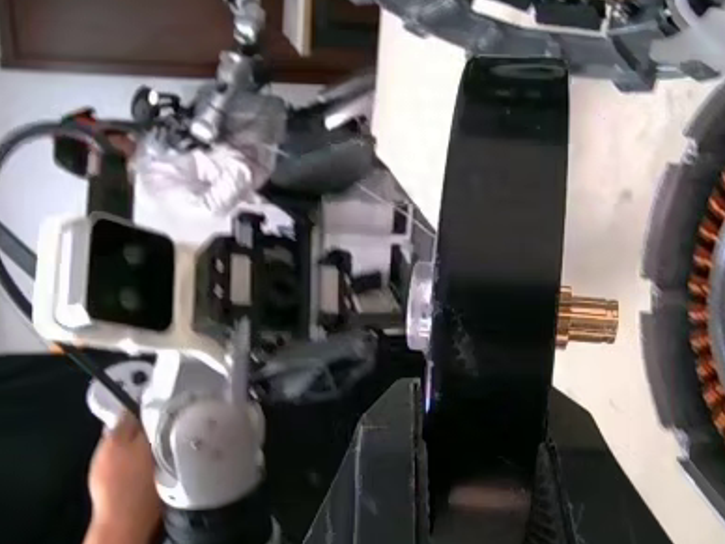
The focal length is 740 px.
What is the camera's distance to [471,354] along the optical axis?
7.7 centimetres

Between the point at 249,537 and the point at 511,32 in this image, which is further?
the point at 249,537

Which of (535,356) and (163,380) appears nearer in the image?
(535,356)

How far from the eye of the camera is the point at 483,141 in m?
0.081

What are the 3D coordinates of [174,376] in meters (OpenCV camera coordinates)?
(-0.086, 0.049, 0.343)

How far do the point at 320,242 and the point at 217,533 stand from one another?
188mm

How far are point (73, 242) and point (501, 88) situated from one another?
198mm

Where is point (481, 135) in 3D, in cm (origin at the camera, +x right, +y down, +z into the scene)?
(1.3, -1.5, 8.2)

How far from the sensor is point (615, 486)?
0.071 metres

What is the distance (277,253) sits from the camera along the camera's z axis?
26.2cm

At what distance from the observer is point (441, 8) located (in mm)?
140

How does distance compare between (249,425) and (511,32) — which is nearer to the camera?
(511,32)

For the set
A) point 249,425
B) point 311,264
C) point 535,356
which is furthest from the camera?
point 249,425

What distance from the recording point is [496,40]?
5.70 inches

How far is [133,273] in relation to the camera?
0.869ft

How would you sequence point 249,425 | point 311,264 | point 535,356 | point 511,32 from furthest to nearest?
point 249,425, point 311,264, point 511,32, point 535,356

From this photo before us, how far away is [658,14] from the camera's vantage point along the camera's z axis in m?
0.131

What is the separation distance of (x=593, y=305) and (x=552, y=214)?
25 mm

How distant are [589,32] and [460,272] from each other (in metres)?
0.086

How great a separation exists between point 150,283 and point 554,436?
21.4 centimetres

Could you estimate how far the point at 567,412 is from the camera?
8.2cm

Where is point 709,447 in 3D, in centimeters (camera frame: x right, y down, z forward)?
(8.2, 4.2, 17.2)
